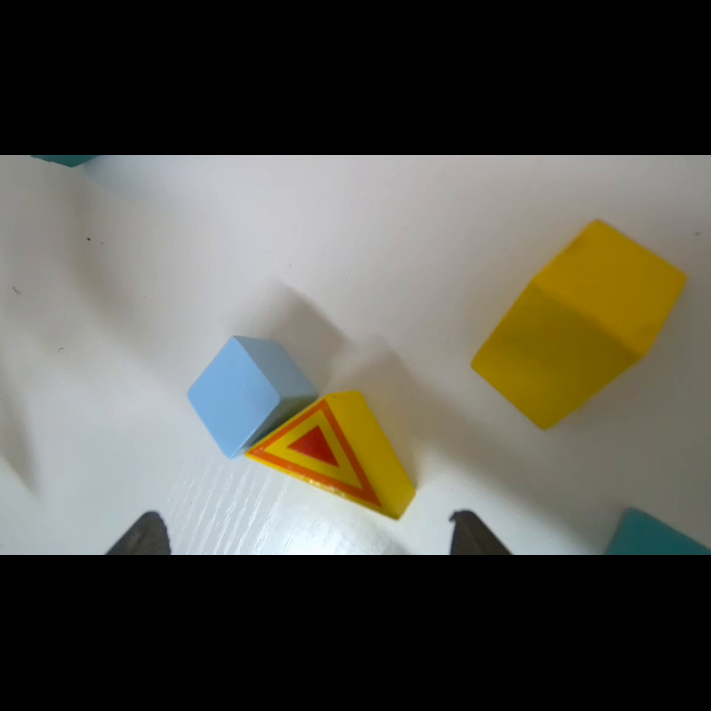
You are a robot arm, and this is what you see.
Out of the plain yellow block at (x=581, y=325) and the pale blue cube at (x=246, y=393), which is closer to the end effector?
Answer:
The pale blue cube
